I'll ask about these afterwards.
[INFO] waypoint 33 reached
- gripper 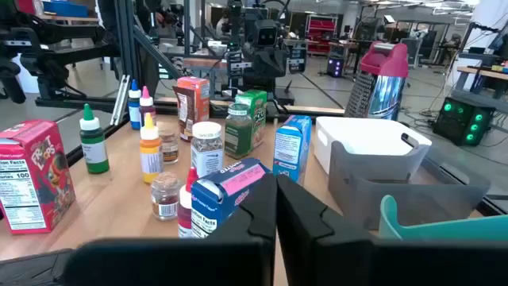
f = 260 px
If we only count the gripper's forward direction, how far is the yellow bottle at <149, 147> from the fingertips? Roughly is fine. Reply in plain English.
Only counting the approach direction, the yellow bottle at <149, 147> is forward of the fingertip plane by 28 centimetres.
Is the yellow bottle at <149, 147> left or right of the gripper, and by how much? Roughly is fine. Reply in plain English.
To be in line with the yellow bottle at <149, 147>, the fingertips should slide 17 centimetres to the left.
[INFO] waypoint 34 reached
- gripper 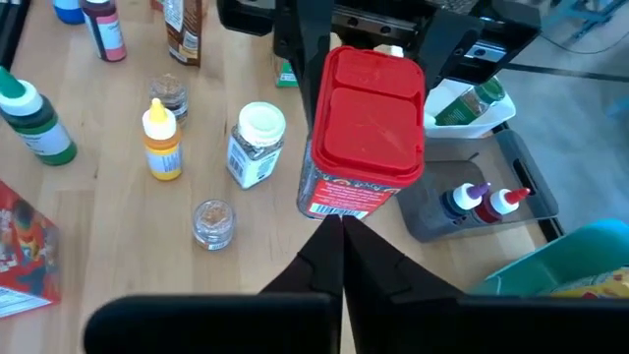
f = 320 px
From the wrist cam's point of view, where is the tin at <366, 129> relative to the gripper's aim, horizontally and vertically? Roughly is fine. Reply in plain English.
The gripper is lined up with the tin at <366, 129> once it moves 1 centimetre to the right and 3 centimetres up.
